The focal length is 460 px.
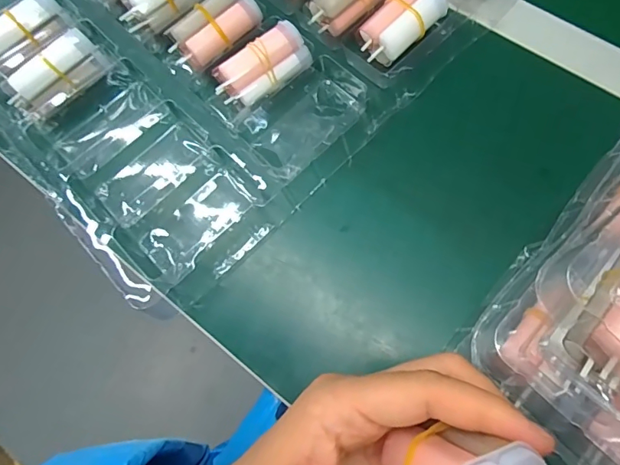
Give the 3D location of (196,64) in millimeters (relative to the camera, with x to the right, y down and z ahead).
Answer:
(-79, -119, 324)

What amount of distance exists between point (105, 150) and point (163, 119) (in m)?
0.043

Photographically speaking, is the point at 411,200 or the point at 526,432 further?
the point at 411,200

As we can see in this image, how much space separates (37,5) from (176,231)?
195 mm

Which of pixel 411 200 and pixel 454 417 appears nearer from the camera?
pixel 454 417

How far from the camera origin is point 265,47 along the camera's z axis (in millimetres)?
305

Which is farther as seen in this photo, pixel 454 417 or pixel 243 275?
pixel 243 275

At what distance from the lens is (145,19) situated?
0.339 m

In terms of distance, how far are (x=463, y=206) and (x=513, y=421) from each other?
0.520 feet

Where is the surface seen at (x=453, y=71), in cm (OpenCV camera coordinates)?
(10.6, -11.8, 31.7)

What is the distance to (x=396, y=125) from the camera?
311 millimetres

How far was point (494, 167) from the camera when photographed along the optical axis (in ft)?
0.951

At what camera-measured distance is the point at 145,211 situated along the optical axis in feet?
1.030

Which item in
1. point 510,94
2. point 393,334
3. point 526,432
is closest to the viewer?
point 526,432

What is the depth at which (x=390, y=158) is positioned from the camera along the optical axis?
305 millimetres

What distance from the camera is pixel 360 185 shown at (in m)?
0.304

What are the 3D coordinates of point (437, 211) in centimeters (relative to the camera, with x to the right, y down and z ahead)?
(8.3, -1.4, 29.0)

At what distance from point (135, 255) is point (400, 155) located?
0.597 feet

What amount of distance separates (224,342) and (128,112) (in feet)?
0.590

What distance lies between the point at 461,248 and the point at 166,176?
0.201m

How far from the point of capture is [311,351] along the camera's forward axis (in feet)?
0.930

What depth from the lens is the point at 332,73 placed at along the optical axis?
32.2cm

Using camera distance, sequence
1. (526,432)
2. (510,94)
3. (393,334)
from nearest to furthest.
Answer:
(526,432)
(393,334)
(510,94)
